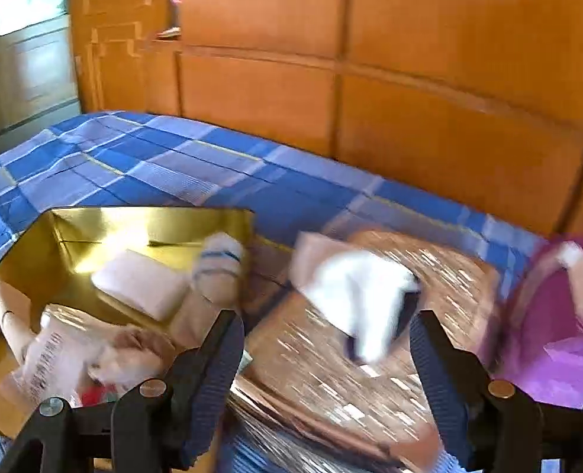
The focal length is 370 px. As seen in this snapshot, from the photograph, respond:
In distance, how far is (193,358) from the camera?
3.67 inches

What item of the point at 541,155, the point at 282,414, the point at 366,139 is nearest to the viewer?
the point at 282,414

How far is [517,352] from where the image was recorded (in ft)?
0.633

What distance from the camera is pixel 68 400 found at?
0.213 m

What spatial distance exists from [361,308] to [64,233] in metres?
0.395

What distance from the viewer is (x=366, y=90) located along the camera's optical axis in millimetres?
498

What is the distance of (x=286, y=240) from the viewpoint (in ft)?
1.347

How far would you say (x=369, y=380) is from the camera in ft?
0.530

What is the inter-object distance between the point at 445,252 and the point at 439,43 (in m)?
0.324

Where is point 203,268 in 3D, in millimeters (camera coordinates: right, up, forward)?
(-78, -29, 316)

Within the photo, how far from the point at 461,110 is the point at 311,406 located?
0.429m

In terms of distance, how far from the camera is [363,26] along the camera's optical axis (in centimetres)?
44.8

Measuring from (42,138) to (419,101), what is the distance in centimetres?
82.6

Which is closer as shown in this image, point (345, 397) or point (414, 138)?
point (345, 397)

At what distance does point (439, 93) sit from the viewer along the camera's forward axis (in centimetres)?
43.7

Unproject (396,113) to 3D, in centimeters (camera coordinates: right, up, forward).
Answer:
(15.0, 17.8, 49.0)

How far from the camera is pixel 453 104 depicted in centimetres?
43.2

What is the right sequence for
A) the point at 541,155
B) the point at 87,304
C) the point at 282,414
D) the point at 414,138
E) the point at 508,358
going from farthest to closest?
the point at 414,138
the point at 541,155
the point at 87,304
the point at 508,358
the point at 282,414

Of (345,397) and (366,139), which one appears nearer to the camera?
(345,397)

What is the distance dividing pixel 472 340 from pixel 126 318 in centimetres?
29.7

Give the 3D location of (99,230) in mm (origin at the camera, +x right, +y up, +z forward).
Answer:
(-232, 5, 396)

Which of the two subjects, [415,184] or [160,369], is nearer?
[160,369]

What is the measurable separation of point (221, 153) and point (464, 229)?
0.398 metres
